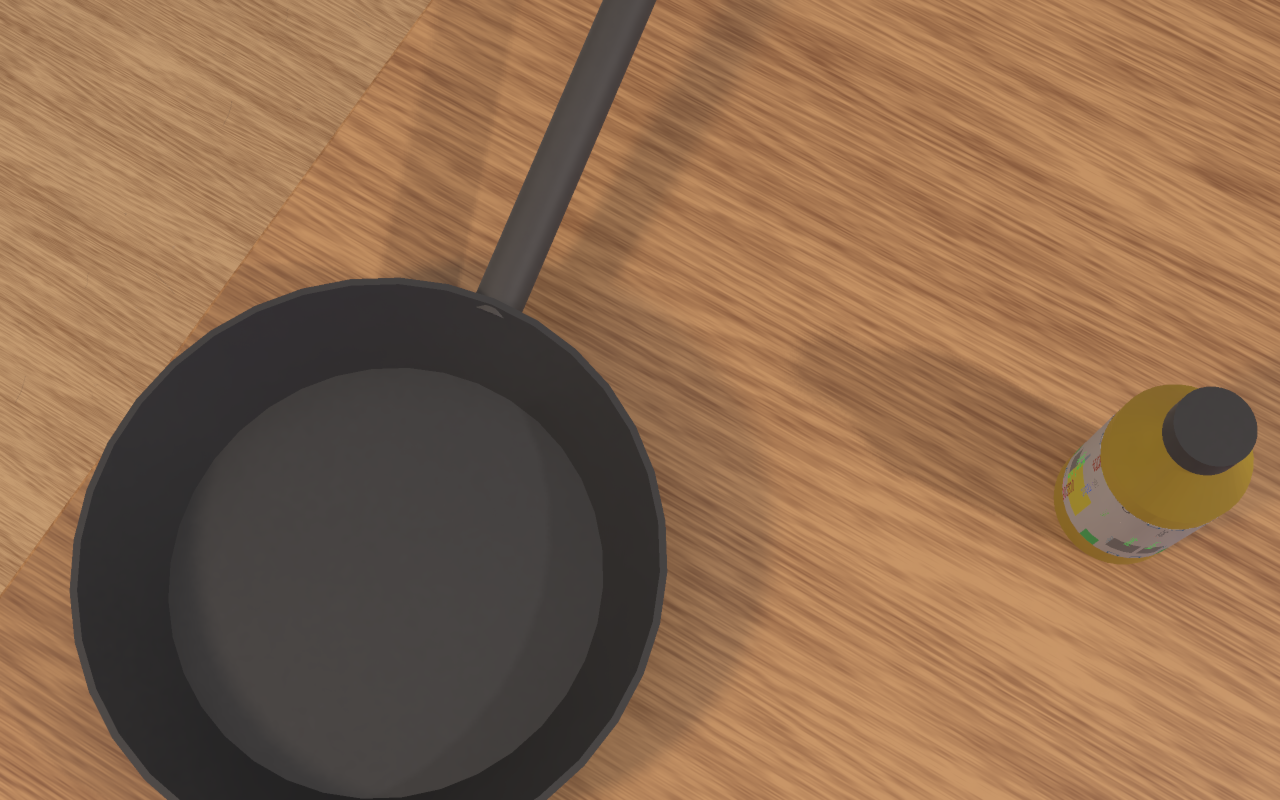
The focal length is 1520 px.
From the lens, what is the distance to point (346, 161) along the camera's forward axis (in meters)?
0.710

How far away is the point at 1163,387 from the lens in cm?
58.5

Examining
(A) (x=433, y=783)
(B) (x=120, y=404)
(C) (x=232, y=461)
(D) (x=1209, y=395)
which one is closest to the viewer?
(D) (x=1209, y=395)

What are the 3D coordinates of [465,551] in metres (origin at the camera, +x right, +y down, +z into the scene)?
(-0.075, 0.065, 0.652)

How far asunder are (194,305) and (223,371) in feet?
2.411

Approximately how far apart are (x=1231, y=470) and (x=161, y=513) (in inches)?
17.00

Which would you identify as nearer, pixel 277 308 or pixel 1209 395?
pixel 1209 395

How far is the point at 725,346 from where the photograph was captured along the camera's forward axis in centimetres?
68.3

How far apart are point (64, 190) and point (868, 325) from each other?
0.949 metres

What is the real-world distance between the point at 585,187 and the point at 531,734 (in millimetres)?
250

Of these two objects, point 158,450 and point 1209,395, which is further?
point 158,450

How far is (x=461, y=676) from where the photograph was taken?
637 mm

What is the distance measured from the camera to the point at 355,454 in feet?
2.181

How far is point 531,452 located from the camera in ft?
2.181

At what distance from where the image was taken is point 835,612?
2.124ft

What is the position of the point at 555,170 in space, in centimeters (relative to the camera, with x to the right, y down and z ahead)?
(-3.6, -9.8, 64.7)

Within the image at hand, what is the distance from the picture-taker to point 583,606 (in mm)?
645

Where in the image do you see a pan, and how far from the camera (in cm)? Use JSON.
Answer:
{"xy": [381, 531], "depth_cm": 65.5}
